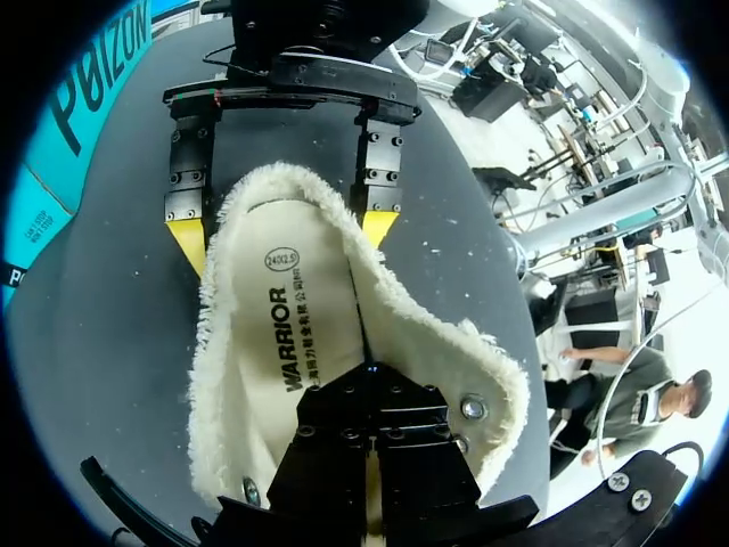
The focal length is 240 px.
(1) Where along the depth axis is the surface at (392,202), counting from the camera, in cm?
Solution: That's 12.7 cm.
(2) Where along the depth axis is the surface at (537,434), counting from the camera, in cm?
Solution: That's 20.9 cm.
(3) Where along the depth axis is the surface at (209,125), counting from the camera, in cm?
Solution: That's 7.4 cm.
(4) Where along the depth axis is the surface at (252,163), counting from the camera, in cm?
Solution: That's 14.1 cm.
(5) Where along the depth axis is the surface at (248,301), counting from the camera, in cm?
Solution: That's 9.8 cm.
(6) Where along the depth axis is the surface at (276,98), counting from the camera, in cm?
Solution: That's 8.8 cm.
